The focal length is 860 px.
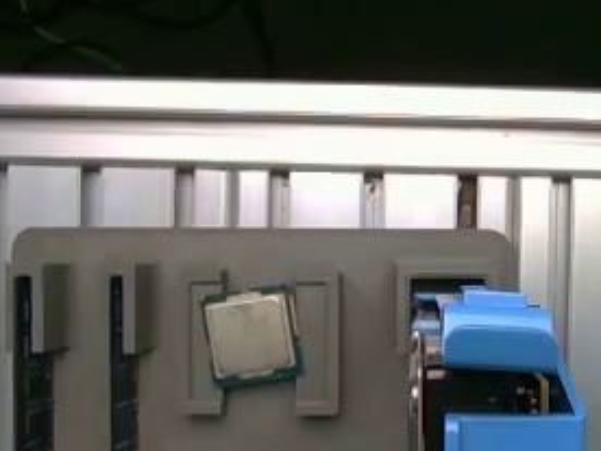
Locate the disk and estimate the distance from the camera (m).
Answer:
(508, 447), 0.113 m

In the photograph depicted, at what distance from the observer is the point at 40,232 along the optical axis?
37.5 cm

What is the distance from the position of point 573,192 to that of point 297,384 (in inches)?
5.53

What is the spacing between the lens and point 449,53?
3.864ft

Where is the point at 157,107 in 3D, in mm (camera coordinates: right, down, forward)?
(-59, -49, 379)

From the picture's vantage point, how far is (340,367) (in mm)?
353

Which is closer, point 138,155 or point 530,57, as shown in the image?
point 138,155

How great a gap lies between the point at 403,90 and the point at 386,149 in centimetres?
2.6

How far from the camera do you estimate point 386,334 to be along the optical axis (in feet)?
1.16

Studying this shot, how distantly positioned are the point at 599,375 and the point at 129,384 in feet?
0.64

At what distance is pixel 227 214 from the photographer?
14.68 inches

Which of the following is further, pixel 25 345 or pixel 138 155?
pixel 138 155

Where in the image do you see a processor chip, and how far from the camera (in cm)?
(249, 336), 34.8 cm

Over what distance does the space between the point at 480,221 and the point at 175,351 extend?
137 millimetres

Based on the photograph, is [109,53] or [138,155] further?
[109,53]

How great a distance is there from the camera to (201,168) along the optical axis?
1.238 feet

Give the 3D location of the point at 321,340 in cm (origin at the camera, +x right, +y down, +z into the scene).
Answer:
(0.9, 4.7, 34.9)

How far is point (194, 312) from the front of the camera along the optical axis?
0.36 metres

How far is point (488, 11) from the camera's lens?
1.17m
